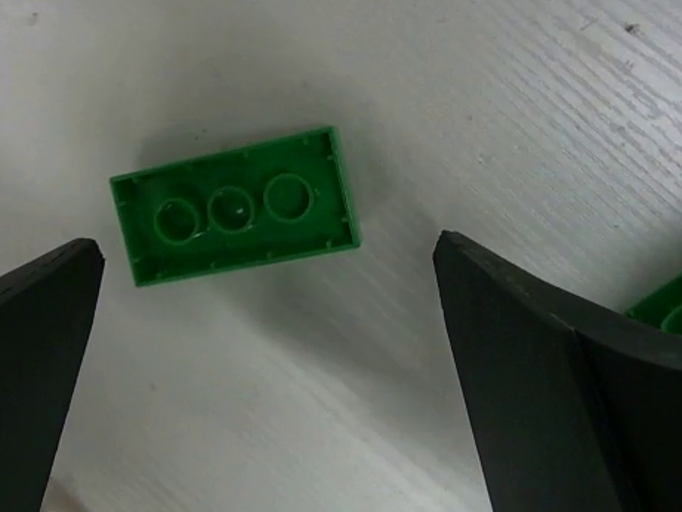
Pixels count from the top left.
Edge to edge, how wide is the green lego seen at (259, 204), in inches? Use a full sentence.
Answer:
To fit around the green lego seen at (259, 204), the fingers should spread 1.2 inches.
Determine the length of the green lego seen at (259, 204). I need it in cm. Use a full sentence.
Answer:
In the real world, the longest dimension of the green lego seen at (259, 204) is about 6.2 centimeters.
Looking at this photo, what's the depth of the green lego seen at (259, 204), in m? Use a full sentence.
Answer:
The z-distance from the camera to the green lego seen at (259, 204) is 0.152 meters.
